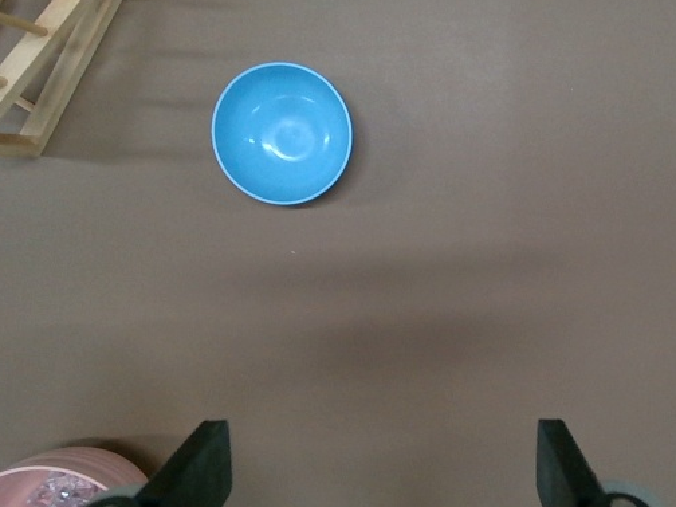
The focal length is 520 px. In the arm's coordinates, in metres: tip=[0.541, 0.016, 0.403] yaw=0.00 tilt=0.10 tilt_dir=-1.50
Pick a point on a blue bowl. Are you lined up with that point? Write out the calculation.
Blue bowl: pixel (280, 129)
Spot straight below the gripper: (405, 222)
Error right in the picture ≈ -0.125 m
Error up in the picture ≈ 0.100 m
Picture right, in the arm's axes = (cos(yaw), sin(yaw)) = (cos(0.00), sin(0.00)) = (1.000, 0.000)
Picture up, in the arm's axes = (-sin(yaw), cos(yaw)) = (0.000, 1.000)
Move = error right * picture right + error up * picture up = -0.125 * (1.000, 0.000) + 0.100 * (0.000, 1.000) = (-0.125, 0.100) m
Target = tip + move = (0.541, 0.016) + (-0.125, 0.100) = (0.416, 0.116) m
Length of the move = sqrt((-0.125)^2 + 0.100^2) = 0.160 m
Lined up (within 0.02 m)? 0.160 >= 0.02, so no
